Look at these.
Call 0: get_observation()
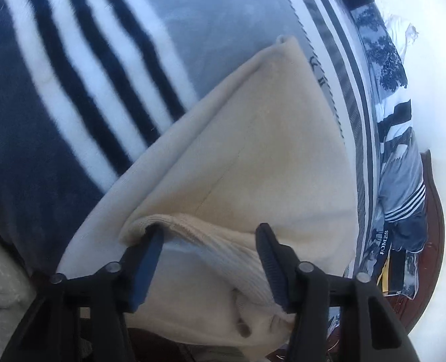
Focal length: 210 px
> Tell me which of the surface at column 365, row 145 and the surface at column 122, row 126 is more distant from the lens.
the surface at column 365, row 145
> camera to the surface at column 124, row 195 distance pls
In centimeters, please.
~9.6 centimeters
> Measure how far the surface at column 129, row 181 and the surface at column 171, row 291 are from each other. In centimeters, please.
~8.0 centimeters
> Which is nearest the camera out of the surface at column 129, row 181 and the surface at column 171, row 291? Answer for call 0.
the surface at column 129, row 181
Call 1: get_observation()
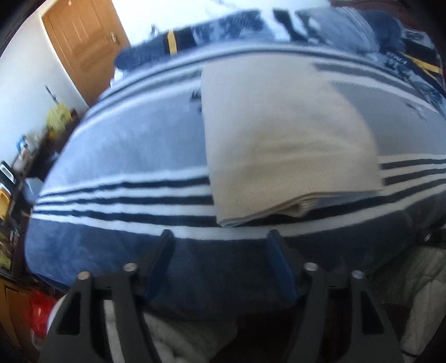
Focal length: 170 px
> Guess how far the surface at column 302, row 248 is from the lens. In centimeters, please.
~14.2 centimeters
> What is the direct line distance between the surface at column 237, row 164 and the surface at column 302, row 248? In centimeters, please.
~10.4 centimeters
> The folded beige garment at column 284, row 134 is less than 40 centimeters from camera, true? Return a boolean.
true
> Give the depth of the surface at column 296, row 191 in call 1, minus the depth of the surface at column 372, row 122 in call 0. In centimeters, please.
-42.2 centimeters
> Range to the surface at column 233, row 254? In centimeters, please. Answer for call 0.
~13.6 centimeters
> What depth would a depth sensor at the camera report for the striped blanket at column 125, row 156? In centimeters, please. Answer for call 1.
~25.1 centimeters
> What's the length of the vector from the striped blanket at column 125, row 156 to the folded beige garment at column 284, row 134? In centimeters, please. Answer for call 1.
~24.3 centimeters
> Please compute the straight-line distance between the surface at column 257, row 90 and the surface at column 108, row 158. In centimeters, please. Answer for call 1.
~28.1 centimeters
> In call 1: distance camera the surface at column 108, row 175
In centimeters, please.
~23.5 centimeters
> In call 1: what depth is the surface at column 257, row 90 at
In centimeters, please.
~22.1 centimeters
